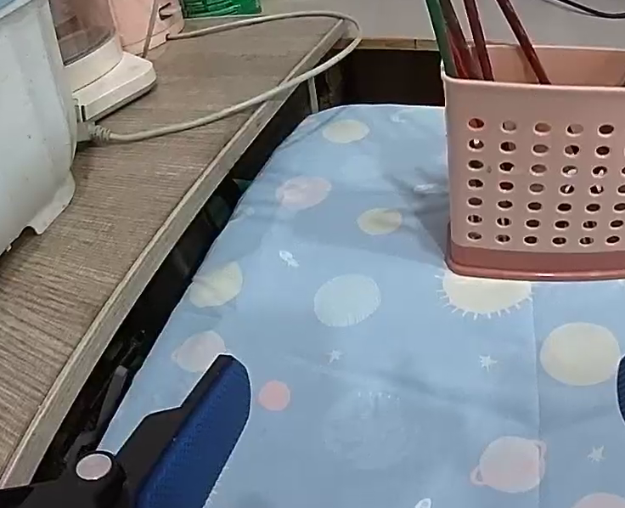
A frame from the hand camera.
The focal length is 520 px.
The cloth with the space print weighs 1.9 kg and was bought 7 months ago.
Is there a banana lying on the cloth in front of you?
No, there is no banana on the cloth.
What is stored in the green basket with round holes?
The basket is pink, not green; it holds thin sticks.
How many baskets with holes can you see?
One basket.
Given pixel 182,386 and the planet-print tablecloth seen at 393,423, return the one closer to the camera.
planet-print tablecloth seen at 393,423
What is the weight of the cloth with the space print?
1.9 kg
